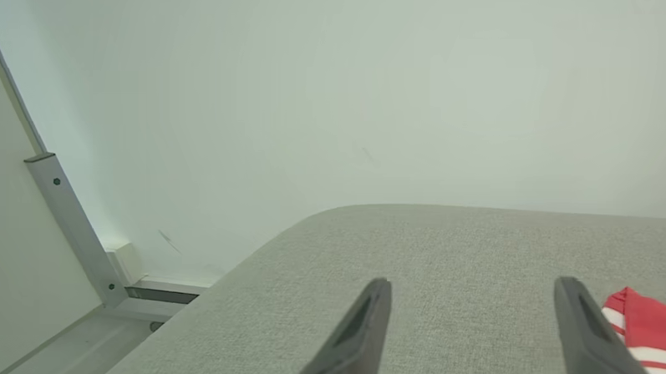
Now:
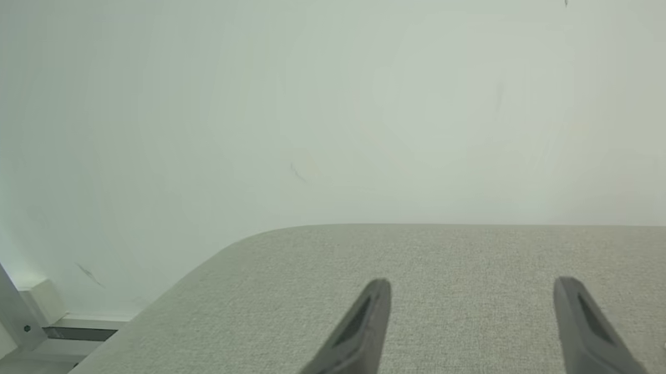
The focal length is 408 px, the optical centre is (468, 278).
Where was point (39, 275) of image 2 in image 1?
[123, 238]
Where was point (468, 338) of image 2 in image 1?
[541, 321]
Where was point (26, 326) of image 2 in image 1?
[110, 285]
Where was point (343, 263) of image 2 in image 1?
[413, 241]
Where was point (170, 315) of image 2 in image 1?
[254, 279]
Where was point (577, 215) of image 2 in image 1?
[642, 208]
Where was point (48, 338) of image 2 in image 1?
[129, 297]
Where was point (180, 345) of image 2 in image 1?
[265, 307]
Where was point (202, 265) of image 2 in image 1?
[280, 236]
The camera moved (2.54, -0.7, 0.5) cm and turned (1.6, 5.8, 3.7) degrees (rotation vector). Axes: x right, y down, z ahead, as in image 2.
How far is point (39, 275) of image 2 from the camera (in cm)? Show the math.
Match in image 1: (123, 238)
Lens distortion: too large to triangulate
Depth by eye ≈ 77.7 cm
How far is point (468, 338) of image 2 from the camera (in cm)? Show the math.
Match in image 1: (541, 321)
Lens distortion: small
Without the rotation = (541, 321) rotated by (-1.6, -5.8, -3.7) degrees = (502, 328)
Parallax in x = 502 - 468 = 34 px
Pixels from centre = 502 - 468 = 34 px
Depth = (focal length × move right - pixels from centre × move ahead) / parallax = (408 × 2.54 - 34 × 0.5) / 34 = (1036.32 - 17) / 34 = 1019.32 / 34 = 30.0 cm
